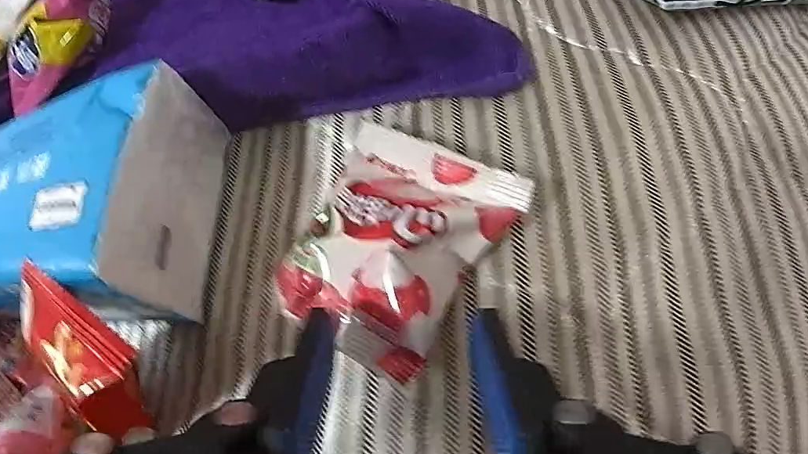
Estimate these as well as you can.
Scanning the image like a line of Arabic text, which would you come to first, the red snack packet seen at (89, 365) or the red-and-white snack packet seen at (411, 212)?
A: the red-and-white snack packet B: the red snack packet
Answer: A
Tap the red snack packet seen at (89, 365) on its side farthest from the red-and-white snack packet seen at (411, 212). Does it scoot right or left as the camera sees it?
A: left B: right
Answer: B
Using top-left origin pixel coordinates, which of the red snack packet seen at (89, 365) or the red-and-white snack packet seen at (411, 212) has the minimum vertical coordinate?
A: the red snack packet B: the red-and-white snack packet
Answer: B
